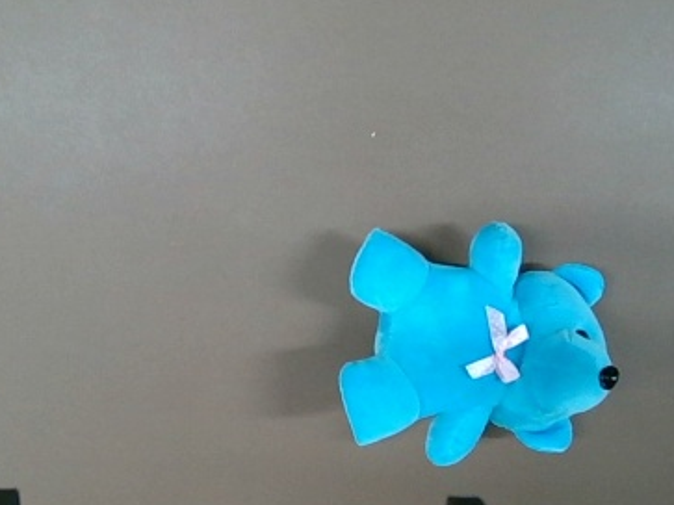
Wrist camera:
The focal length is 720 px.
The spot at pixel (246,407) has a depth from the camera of 0.56 m.
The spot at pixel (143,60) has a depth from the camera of 0.52 m.
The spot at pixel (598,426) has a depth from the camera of 0.58 m.
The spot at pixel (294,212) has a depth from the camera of 0.54 m.
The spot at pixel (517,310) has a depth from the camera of 0.54 m.
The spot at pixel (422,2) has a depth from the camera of 0.52 m.
